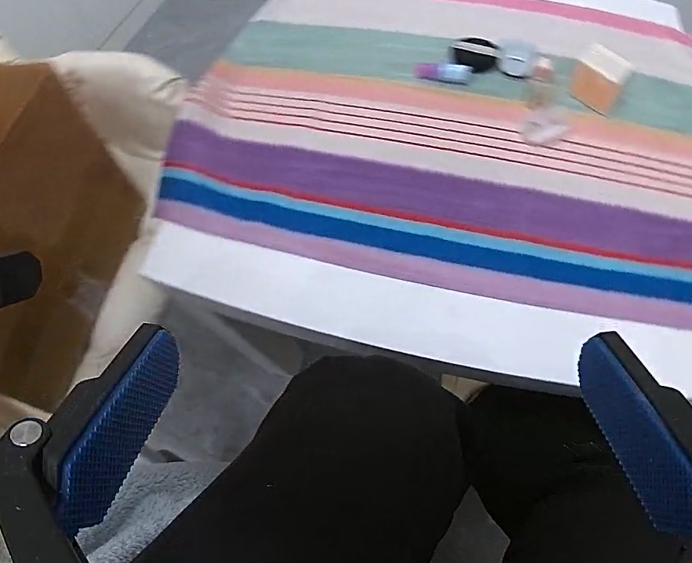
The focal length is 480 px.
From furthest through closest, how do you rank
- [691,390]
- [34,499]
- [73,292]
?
1. [73,292]
2. [691,390]
3. [34,499]

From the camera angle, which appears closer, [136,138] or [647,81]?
[647,81]

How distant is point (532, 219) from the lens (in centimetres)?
39.8

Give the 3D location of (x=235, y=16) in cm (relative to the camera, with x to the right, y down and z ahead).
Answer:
(-34.3, -77.4, 125.8)

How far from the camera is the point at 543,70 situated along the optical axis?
437 mm

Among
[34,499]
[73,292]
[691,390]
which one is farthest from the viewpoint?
[73,292]

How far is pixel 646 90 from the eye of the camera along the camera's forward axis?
431 mm

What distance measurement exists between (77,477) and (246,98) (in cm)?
49.4

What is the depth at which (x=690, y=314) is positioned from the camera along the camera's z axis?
1.115 feet

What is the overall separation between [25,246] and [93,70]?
0.25m

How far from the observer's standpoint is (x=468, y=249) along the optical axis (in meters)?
0.40

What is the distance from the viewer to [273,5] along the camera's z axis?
56.8 cm

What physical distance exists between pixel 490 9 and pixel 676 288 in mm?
398

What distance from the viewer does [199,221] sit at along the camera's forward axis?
44.4cm

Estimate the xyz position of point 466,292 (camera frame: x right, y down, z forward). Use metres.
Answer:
(0.097, 0.010, 0.384)

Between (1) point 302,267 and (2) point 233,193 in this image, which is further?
(2) point 233,193

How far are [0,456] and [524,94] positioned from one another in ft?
1.67

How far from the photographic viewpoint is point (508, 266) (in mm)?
385

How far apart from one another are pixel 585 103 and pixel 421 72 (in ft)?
0.59

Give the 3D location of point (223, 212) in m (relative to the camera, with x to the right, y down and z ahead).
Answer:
(-0.116, -0.063, 0.445)

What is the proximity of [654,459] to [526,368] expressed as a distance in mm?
292

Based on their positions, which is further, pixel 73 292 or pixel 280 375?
pixel 280 375

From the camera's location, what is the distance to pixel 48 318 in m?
0.40
